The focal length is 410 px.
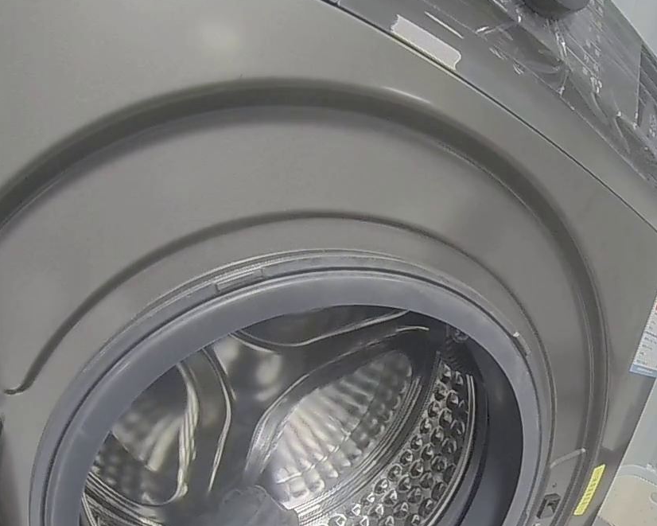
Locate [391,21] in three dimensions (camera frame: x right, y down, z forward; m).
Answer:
(0.020, -0.099, 0.164)

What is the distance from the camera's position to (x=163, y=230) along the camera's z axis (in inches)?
6.40

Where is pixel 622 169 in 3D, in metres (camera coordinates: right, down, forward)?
(0.180, -0.071, 0.224)

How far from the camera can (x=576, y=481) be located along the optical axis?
0.28m

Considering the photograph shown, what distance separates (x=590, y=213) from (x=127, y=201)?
0.24 meters

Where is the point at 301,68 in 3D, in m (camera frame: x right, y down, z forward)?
(-0.013, -0.073, 0.160)

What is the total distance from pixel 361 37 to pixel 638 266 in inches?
9.62

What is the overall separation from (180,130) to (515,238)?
169mm

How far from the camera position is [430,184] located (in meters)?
0.20

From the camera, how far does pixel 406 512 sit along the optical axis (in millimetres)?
360

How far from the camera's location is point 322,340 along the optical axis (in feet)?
1.61

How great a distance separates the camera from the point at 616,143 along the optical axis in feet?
0.71

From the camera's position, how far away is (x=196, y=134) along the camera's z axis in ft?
0.53

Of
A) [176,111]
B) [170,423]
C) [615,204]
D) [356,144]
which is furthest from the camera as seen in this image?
[170,423]

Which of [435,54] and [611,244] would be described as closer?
[435,54]

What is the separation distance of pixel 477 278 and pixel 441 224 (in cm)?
3.8

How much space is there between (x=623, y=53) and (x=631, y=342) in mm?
217

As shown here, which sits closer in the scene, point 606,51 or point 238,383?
point 606,51

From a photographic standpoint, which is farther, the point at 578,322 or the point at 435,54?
the point at 578,322

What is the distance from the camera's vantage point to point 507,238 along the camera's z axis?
0.21 m

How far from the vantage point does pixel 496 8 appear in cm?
17.2

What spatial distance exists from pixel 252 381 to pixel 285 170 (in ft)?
1.12

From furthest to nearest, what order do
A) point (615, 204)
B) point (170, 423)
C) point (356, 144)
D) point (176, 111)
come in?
point (170, 423) → point (615, 204) → point (356, 144) → point (176, 111)
